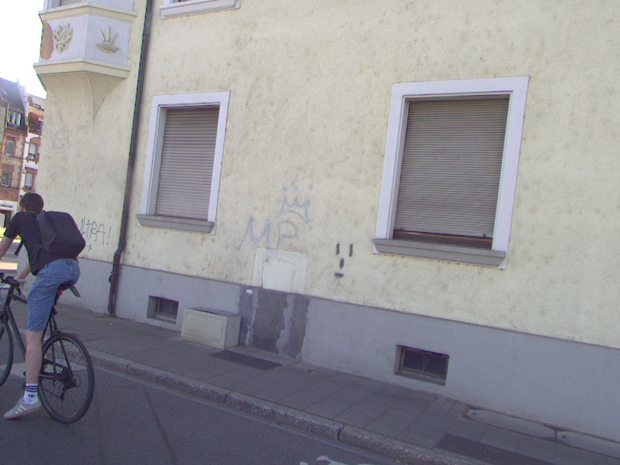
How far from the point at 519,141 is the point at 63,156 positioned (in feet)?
24.9

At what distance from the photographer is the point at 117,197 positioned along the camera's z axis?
8928mm

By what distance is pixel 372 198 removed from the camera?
707cm

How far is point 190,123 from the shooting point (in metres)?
8.60

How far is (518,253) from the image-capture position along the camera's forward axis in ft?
20.7

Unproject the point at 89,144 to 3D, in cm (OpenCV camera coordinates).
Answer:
(-394, -152, 931)

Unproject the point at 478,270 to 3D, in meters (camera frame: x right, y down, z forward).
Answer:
(1.92, 0.43, 6.49)

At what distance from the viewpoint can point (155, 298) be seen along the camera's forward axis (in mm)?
8460

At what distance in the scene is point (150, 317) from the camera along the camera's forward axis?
27.7 feet

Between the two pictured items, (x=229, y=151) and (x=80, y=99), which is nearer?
(x=229, y=151)

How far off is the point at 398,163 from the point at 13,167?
66.4 meters

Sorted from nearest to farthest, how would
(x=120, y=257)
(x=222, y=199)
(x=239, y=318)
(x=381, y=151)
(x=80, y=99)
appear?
1. (x=381, y=151)
2. (x=239, y=318)
3. (x=222, y=199)
4. (x=120, y=257)
5. (x=80, y=99)

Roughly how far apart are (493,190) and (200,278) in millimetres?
4221

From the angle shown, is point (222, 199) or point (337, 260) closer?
point (337, 260)

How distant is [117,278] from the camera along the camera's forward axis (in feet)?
28.2

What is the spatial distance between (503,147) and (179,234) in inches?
185

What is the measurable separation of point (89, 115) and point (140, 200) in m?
1.98

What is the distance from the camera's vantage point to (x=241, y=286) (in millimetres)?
7704

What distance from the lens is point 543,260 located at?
20.4 feet

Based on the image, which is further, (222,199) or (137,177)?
(137,177)

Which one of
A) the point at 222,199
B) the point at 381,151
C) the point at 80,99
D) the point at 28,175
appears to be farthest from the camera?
the point at 28,175

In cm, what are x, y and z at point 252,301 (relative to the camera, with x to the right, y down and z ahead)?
(-83, 94, 760)

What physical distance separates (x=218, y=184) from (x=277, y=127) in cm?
121
